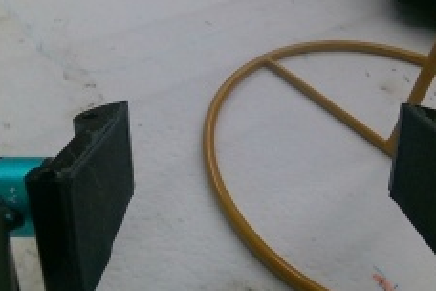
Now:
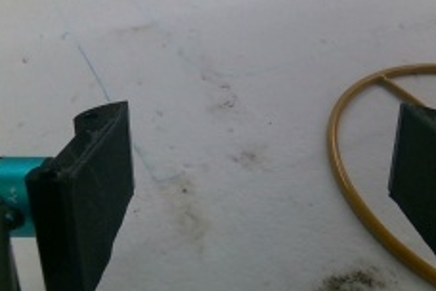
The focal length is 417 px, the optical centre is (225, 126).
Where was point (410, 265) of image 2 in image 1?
[288, 280]
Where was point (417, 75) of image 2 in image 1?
[307, 55]
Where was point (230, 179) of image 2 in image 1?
hidden
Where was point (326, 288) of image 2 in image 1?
out of view
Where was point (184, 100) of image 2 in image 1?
[39, 106]
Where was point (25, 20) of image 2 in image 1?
out of view
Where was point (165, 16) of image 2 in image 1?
[26, 4]
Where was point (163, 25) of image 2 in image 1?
[22, 16]
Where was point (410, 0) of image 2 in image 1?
out of view
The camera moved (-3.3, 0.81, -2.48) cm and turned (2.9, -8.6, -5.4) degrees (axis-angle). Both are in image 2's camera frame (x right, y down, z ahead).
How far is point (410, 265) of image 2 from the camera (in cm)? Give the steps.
Same point in image 1: (288, 280)
Lens distortion: small
With the camera's turn undone = (288, 280) rotated by (-2.9, 8.6, 5.4) degrees = (339, 319)
Parallax in x = 339 − 410 = -71 px
Pixels from centre = 339 − 225 = 114 px
Depth = (focal length × move right − pixels from centre × move ahead) ÷ parallax = (417 × (-3.3) − 114 × (-2.48)) ÷ (-71) = (-1376.1 − (-282.72)) ÷ (-71) = -1093.38 ÷ (-71) = 15.4 cm
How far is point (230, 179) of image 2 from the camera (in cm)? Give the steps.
Same point in image 1: hidden, so can't triangulate
Estimated depth ≈ 18.4 cm
